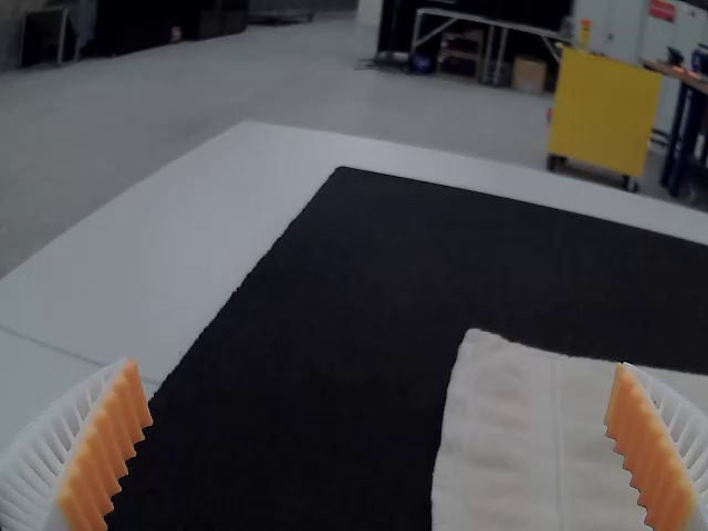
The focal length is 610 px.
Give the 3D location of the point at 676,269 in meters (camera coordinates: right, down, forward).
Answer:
(0.393, -0.010, 0.728)

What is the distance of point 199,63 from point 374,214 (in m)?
5.965

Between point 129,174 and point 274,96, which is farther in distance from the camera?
point 274,96

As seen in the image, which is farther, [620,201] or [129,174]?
[129,174]

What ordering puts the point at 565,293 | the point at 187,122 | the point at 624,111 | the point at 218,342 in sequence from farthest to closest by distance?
the point at 187,122 > the point at 624,111 > the point at 565,293 > the point at 218,342

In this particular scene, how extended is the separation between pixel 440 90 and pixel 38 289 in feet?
18.917

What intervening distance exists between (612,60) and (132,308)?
357.3 centimetres

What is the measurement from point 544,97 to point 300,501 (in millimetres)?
6702

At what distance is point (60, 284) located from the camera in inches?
20.17

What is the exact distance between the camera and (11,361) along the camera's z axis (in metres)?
0.399

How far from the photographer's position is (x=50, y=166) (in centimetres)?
309.7

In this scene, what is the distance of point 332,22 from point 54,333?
8.955 m

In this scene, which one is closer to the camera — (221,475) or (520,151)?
(221,475)

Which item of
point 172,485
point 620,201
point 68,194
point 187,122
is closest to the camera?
point 172,485

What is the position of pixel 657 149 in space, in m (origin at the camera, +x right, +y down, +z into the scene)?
(2.663, -1.223, 5.227)

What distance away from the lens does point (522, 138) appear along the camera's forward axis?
177.36 inches

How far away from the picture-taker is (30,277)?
0.515 metres

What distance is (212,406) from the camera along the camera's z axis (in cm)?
40.3

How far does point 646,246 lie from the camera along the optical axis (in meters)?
0.785

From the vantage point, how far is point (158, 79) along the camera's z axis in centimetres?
521.0

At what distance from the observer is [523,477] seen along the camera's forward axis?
37.5 cm

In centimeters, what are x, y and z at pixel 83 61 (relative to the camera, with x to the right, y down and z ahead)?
(-349.7, -252.5, 592.4)

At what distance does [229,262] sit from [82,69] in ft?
20.907
